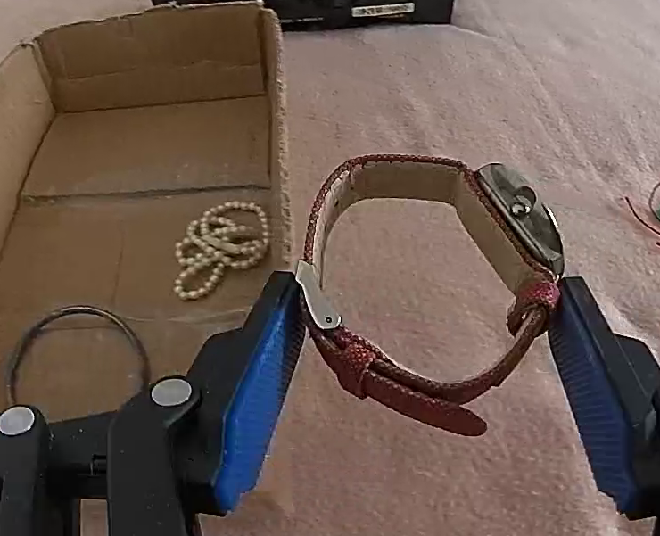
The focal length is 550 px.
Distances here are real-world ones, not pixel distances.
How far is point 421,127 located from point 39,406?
10.06 inches

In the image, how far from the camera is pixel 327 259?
0.263 metres

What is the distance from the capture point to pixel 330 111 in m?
0.328

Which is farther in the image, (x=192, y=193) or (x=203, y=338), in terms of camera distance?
(x=192, y=193)

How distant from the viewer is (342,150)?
1.004ft

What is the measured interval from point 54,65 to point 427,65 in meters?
0.252

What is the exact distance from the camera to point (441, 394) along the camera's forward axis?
0.103 m

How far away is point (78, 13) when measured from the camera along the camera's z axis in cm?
42.4

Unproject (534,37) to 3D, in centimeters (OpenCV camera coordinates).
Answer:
(15.4, -17.2, 37.1)

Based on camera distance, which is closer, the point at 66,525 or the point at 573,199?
the point at 66,525

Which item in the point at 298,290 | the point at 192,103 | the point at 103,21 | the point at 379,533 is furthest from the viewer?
the point at 192,103

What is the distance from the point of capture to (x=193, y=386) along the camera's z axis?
8.6 centimetres

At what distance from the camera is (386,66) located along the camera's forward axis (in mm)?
353

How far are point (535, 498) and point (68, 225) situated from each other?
25.7 cm

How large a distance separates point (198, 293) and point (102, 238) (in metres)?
0.067

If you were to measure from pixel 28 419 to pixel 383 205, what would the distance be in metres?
0.223

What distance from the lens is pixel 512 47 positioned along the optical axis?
36.1cm

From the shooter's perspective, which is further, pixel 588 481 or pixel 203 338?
pixel 203 338

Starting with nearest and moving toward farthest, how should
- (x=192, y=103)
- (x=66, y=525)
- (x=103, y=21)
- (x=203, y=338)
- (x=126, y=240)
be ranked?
(x=66, y=525)
(x=203, y=338)
(x=126, y=240)
(x=103, y=21)
(x=192, y=103)

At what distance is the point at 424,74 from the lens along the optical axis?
34.5 cm

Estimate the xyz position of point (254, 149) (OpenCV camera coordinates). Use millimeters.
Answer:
(-43, -64, 300)

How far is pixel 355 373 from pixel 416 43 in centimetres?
32.4

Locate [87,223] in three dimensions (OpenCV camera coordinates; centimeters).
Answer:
(-13.0, -1.8, 27.6)
